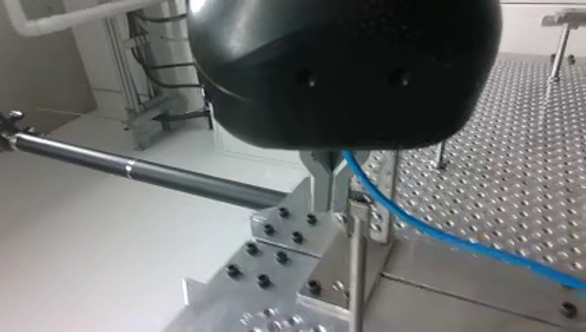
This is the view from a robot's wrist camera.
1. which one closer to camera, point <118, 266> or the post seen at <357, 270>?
post seen at <357, 270>
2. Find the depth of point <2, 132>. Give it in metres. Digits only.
0.68
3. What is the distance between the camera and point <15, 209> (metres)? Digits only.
1.76
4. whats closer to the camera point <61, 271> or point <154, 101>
point <61, 271>
